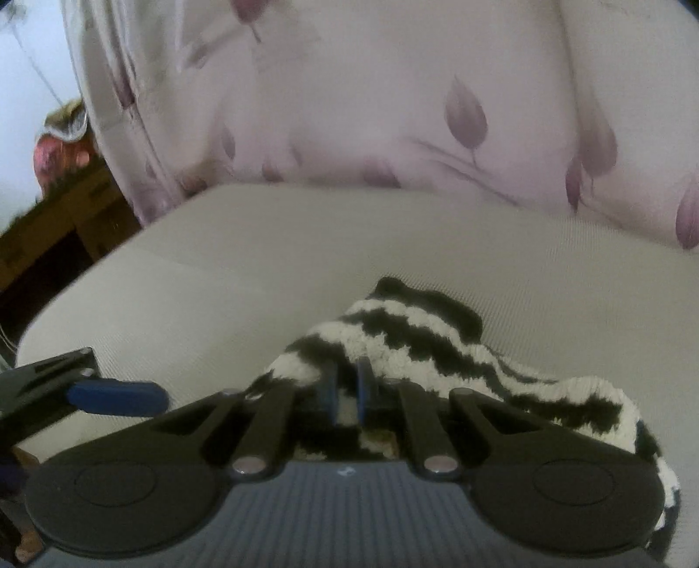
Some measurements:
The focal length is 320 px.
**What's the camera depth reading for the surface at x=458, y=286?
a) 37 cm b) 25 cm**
b

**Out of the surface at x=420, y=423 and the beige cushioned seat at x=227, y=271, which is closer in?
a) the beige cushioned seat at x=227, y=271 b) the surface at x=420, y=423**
b

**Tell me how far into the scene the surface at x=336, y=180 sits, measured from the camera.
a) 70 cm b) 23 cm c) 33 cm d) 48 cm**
d

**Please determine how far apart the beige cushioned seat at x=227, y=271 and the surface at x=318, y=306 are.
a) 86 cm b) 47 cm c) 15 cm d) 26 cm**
c

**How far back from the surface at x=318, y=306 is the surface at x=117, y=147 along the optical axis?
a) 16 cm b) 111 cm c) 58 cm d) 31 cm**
c

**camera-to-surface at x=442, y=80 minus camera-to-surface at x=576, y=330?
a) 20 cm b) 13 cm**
b

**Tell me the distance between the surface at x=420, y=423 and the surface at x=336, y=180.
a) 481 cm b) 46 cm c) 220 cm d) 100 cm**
b

